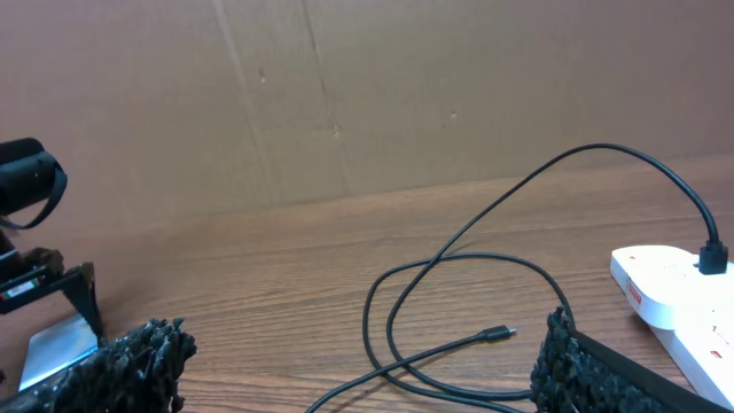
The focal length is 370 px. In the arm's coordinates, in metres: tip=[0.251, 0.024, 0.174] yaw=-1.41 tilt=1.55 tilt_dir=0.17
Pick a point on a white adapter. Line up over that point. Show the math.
White adapter: at (681, 299)
Going straight down, the gripper lands: below the picture
Gap right in the picture ≈ 0.190 m
Gap up in the picture ≈ 0.128 m
Picture right, in the arm's axes = (cos(yaw), sin(yaw)) = (cos(-1.41), sin(-1.41)) = (0.160, -0.987)
Picture up, in the arm's axes = (-sin(yaw), cos(yaw)) = (0.987, 0.160)
Move = gap right × picture right + gap up × picture up = 0.190 × (0.160, -0.987) + 0.128 × (0.987, 0.160) = (0.157, -0.167) m
Target = tip + move = (0.251, 0.024) + (0.157, -0.167) = (0.408, -0.143) m
Distance to move = √(0.157² + (-0.167)²) = 0.229 m
Already lined up (within 0.02 m)? 0.229 ≥ 0.02, so no
